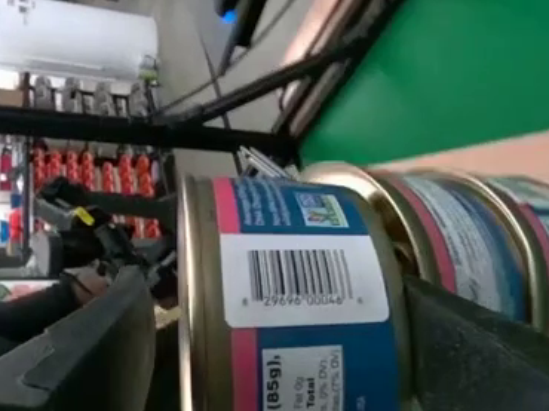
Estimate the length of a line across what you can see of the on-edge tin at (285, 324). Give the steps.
Physical size ≈ 4.3 cm
Edge pixels: (181, 326), (405, 323)
Size in pixels = √((405 − 181)² + (326 − 323)²) = 224 px
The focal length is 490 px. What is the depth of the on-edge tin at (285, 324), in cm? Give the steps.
Depth = focal length × physical size ÷ size in pixels = 490 × 4.3 ÷ 224 = 9.4 cm
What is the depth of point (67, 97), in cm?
501.9
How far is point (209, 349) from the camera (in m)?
0.086
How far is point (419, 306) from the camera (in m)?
0.092
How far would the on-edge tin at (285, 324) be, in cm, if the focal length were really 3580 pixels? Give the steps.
Depth = focal length × physical size ÷ size in pixels = 3580 × 4.3 ÷ 224 = 68.7 cm
